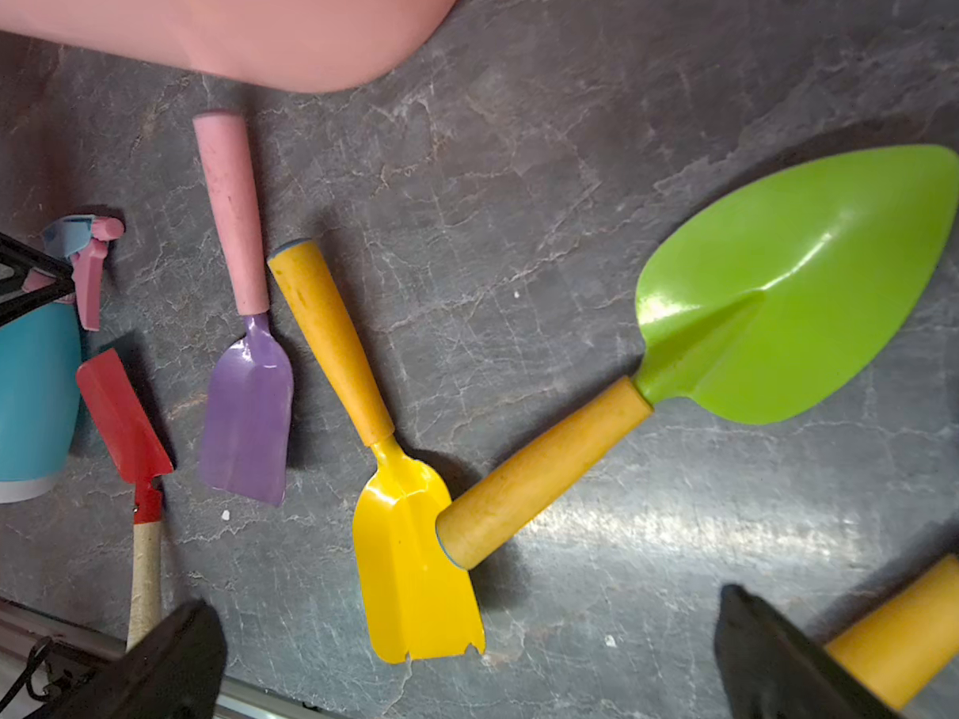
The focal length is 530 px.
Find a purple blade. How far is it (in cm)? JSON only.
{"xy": [243, 454], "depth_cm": 32.0}
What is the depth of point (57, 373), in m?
0.394
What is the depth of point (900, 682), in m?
0.171
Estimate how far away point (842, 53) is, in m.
0.173
